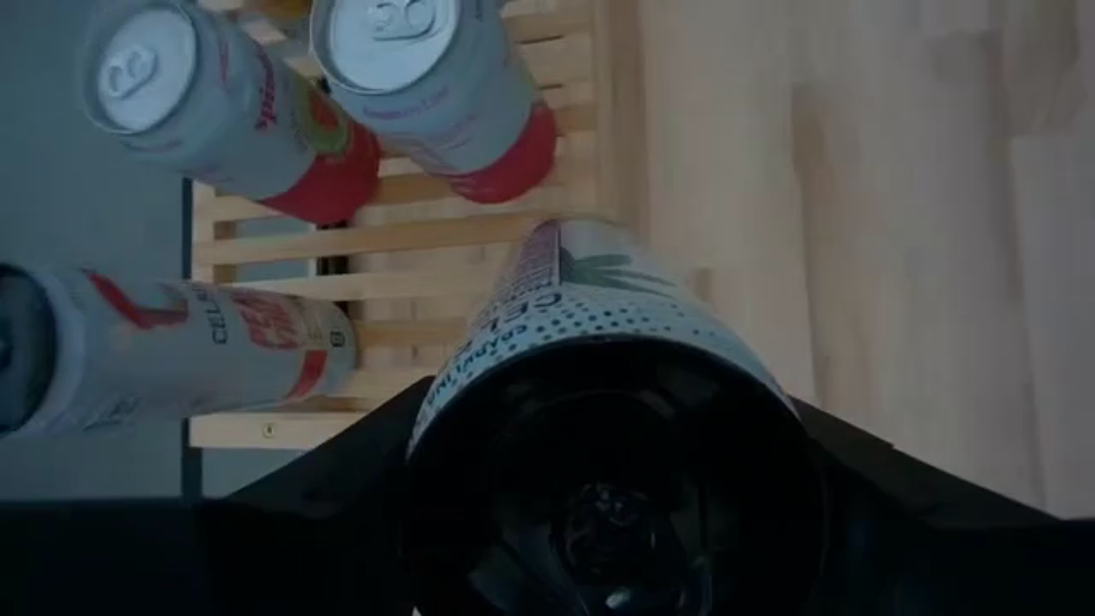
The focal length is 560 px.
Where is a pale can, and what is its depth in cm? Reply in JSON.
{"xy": [127, 351], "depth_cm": 17.7}
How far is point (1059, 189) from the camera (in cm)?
38.1
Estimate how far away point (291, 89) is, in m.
0.237
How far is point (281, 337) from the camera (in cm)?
24.8
